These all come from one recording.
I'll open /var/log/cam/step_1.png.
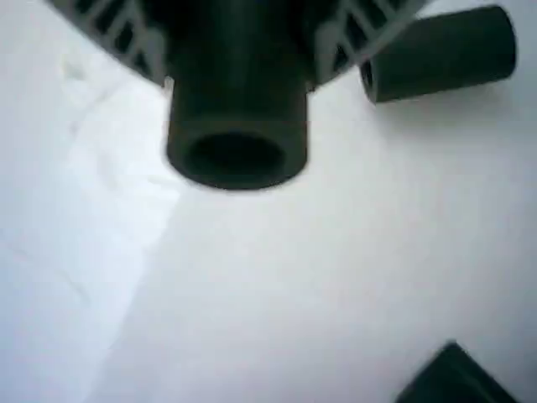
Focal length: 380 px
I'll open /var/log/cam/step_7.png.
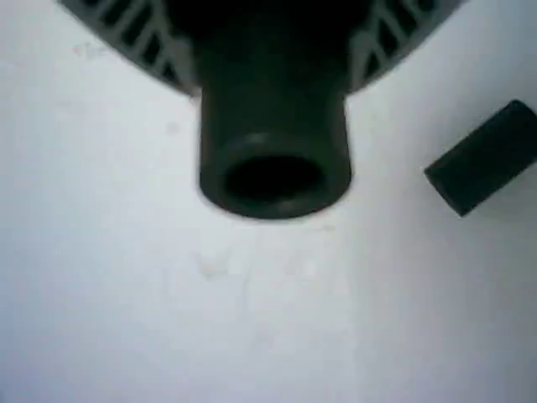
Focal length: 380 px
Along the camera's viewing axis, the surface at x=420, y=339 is 25.7 cm out.
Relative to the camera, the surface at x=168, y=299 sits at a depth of 25.9 cm.
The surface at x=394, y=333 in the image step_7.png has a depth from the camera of 25.8 cm.
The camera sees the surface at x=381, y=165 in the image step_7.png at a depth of 27.7 cm.
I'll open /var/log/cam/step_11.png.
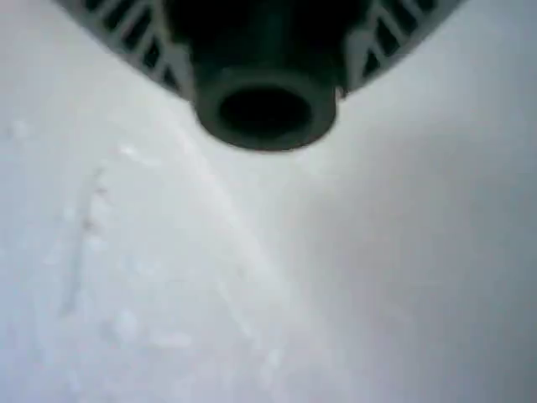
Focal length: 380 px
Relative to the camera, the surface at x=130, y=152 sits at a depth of 15.9 cm.
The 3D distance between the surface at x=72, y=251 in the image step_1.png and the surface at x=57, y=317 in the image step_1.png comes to 5.1 cm.
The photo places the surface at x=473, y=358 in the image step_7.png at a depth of 25.6 cm.
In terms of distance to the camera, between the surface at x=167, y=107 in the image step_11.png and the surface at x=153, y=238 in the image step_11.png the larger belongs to the surface at x=153, y=238 in the image step_11.png.
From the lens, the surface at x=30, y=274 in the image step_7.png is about 25.9 cm away.
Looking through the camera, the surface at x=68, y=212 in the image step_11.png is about 17.3 cm away.
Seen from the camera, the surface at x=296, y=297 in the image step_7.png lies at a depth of 26.1 cm.
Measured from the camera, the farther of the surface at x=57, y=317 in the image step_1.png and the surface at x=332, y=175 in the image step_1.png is the surface at x=57, y=317 in the image step_1.png.
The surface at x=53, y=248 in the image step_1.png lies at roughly 22.4 cm from the camera.
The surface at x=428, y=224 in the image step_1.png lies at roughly 22.0 cm from the camera.
